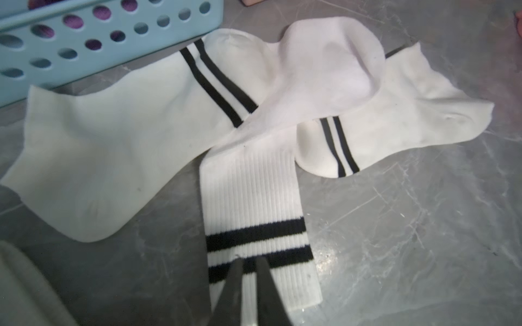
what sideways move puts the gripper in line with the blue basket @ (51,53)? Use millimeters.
left by 123 mm
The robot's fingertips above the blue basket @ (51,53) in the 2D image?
no
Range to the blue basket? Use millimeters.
approximately 112 mm
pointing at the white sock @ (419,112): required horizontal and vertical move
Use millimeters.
right by 146 mm, up by 54 mm
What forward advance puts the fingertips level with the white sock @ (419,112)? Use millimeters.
approximately 98 mm
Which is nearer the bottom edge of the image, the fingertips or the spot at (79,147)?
the fingertips
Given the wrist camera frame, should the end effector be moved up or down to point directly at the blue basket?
up
